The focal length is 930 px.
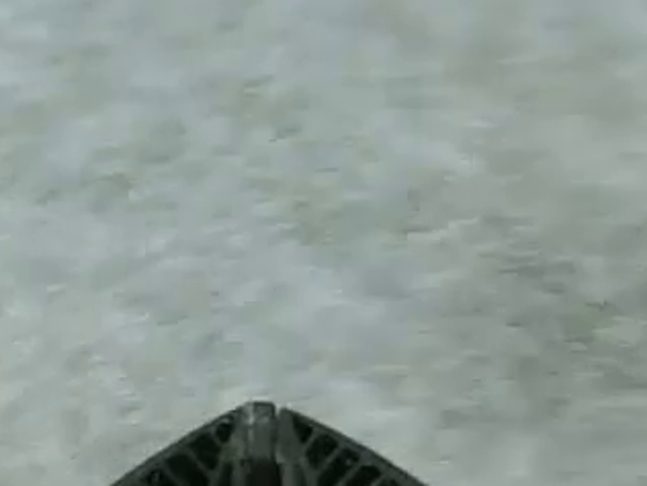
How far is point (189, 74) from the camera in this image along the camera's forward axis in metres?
0.18

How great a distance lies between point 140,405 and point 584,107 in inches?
4.21

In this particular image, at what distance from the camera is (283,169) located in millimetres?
184

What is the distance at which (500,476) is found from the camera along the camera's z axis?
0.631 feet

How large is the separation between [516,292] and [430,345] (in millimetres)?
20

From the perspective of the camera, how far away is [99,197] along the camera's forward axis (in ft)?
0.61

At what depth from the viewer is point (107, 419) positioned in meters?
0.19

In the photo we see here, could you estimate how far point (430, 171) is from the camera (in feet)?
0.60

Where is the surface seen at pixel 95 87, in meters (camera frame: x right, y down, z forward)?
(-0.045, -0.030, 0.183)

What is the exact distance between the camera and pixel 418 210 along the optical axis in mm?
184

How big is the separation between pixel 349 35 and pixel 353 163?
2.4cm

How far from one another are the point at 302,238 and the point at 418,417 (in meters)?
0.04

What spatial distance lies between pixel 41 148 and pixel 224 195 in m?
0.04

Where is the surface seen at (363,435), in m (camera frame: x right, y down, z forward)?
(0.008, 0.040, 0.192)

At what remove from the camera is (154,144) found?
0.605ft

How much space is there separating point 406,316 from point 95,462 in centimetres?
7.2

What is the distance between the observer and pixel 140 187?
186 mm

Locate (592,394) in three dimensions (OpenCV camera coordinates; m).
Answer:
(0.054, 0.031, 0.189)
